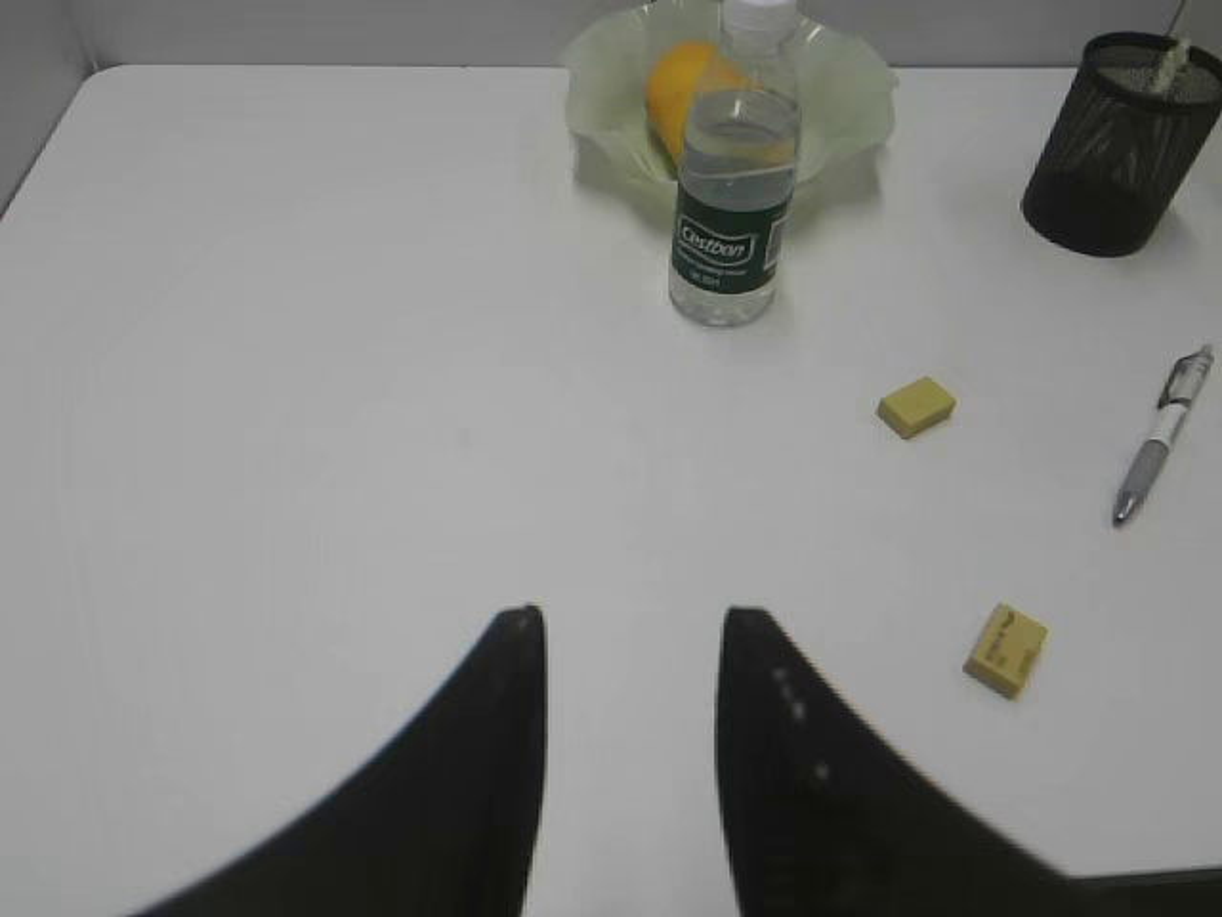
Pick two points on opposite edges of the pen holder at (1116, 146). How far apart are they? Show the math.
Actual span ≈ 7.5 cm
Edges: (1058, 116), (1188, 170)
Span in the image = √((1188 - 1058)² + (170 - 116)²) = 141 px
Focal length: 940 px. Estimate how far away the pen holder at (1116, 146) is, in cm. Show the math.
Distance = focal length × actual span / span in the image = 940 × 7.5 / 141 = 50.0 cm
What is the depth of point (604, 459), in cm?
44.5
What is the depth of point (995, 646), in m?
0.377
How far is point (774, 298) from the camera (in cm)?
52.5
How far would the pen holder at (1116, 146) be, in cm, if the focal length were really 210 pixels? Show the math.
Distance = focal length × actual span / span in the image = 210 × 7.5 / 141 = 11.2 cm
